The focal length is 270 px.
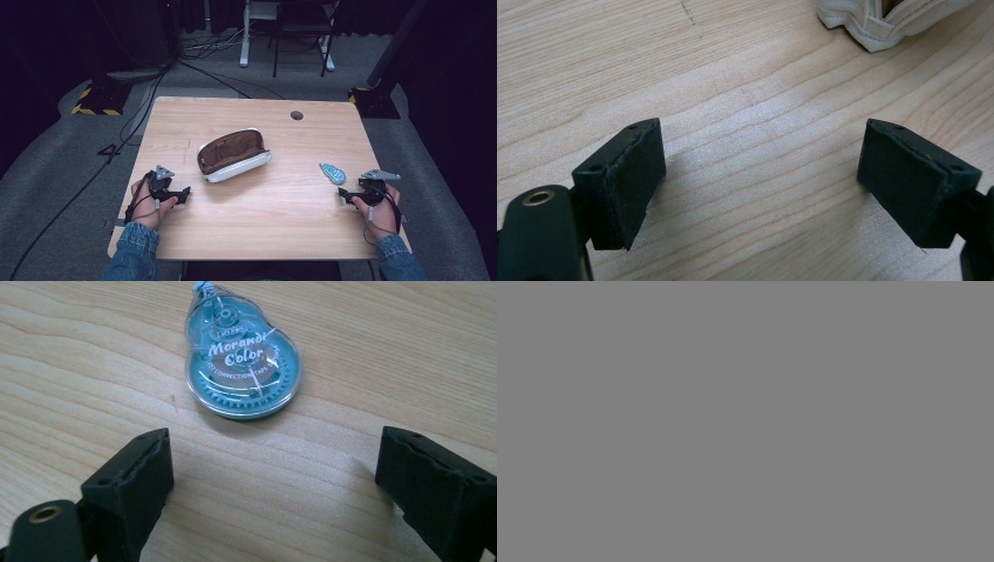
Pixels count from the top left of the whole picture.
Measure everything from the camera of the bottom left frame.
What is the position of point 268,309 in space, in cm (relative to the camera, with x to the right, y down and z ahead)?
(1.2, -6.5, 15.2)

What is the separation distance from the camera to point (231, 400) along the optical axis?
111 mm

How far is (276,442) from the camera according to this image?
0.11 meters

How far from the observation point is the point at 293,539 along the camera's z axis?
0.303 feet

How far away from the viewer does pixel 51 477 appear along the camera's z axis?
0.10m

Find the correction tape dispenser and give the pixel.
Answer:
(243, 362)

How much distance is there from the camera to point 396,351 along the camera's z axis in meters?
0.14

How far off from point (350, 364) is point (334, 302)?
0.158 feet

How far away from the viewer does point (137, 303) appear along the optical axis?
155mm

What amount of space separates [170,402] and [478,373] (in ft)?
0.49

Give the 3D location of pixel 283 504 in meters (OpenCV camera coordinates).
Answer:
(0.013, 0.031, 0.098)

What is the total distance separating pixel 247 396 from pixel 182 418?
0.099ft

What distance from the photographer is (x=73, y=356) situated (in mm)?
135

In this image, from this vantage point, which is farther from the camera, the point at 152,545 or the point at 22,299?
the point at 22,299

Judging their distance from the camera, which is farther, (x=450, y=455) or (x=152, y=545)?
(x=152, y=545)

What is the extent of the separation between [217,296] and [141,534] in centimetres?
11.5

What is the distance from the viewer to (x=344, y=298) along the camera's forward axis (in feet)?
0.52

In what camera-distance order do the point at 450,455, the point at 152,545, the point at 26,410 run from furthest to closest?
the point at 26,410 > the point at 152,545 > the point at 450,455
